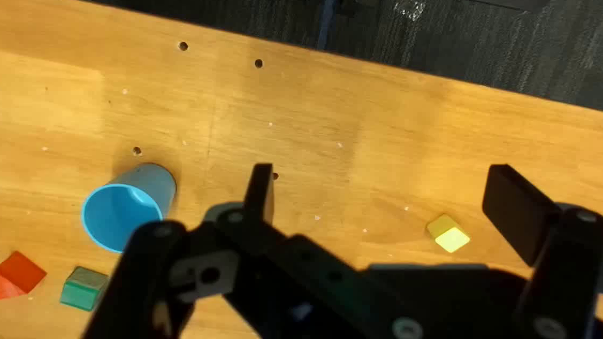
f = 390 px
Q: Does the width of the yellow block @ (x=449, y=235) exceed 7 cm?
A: no
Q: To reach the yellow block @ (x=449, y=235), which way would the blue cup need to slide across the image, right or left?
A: right
